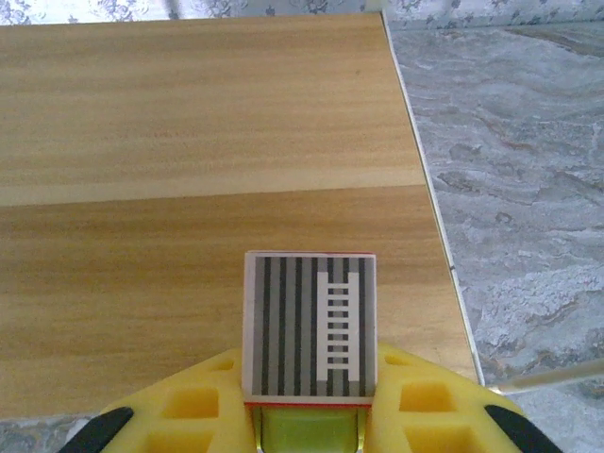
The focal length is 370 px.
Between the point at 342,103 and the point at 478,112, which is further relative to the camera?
the point at 478,112

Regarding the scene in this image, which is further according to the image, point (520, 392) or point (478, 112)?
point (478, 112)

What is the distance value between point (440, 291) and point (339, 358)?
0.252ft

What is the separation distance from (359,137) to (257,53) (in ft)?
0.245

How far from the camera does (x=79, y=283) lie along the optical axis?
133 mm

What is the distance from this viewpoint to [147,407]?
0.213 feet

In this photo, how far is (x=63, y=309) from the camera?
12.8 centimetres

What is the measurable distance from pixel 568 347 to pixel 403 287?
235 millimetres

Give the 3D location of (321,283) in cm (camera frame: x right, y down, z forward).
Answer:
(0.3, 1.1, 7.1)

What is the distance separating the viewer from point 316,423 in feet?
0.237

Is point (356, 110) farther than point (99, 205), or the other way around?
point (356, 110)

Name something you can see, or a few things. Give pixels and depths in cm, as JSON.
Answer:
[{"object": "grey-striped toy", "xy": [309, 326], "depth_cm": 7.0}]

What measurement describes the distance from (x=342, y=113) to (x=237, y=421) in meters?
0.143

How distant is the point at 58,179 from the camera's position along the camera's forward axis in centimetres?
15.4

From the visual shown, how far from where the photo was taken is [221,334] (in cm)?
12.5

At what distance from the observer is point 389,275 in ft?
0.444

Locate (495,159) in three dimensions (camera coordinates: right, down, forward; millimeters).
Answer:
(191, -66, 363)

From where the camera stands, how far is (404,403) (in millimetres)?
71
